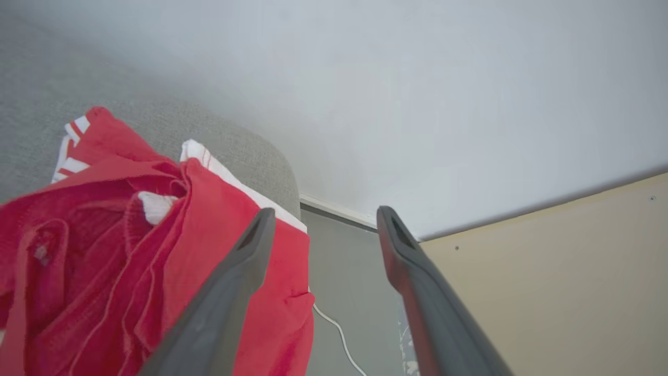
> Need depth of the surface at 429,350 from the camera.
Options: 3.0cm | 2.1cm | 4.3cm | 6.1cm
6.1cm
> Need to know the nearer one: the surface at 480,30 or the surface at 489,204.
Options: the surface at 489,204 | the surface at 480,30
the surface at 480,30
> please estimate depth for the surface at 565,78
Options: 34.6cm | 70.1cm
34.6cm
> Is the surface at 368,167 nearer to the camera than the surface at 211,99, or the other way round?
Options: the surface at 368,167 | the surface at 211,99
the surface at 211,99
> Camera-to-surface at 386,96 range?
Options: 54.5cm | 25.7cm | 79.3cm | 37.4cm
37.4cm
